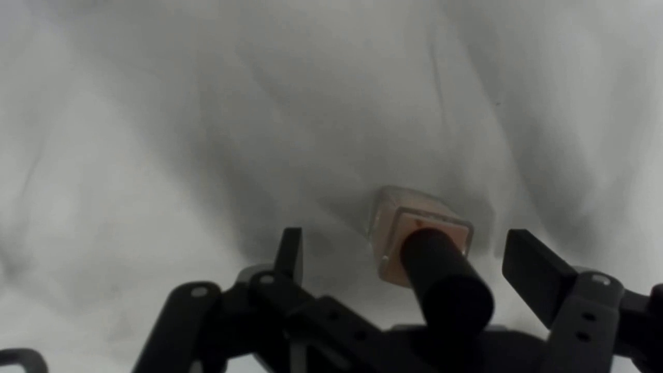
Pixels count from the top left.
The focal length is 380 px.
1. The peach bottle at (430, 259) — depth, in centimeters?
11.3
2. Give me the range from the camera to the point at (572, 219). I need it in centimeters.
16.6
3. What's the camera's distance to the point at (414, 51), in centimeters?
15.2
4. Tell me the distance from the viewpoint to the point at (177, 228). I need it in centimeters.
17.2
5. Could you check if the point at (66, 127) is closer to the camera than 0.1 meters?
No
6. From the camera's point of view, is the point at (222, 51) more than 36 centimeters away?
No
